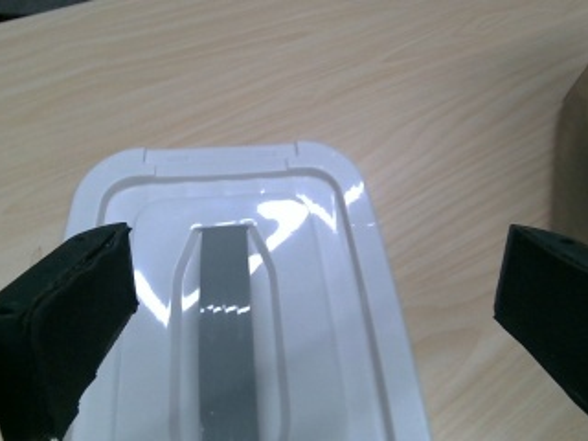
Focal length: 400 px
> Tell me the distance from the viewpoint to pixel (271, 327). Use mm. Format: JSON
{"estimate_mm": 201}
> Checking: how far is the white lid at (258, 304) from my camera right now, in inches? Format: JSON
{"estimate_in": 8.1}
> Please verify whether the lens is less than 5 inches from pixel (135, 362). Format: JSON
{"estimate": false}
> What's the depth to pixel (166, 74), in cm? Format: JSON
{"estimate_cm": 28.7}
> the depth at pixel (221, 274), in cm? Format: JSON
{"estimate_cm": 21.0}
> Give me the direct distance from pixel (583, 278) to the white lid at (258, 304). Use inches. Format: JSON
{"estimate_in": 6.1}
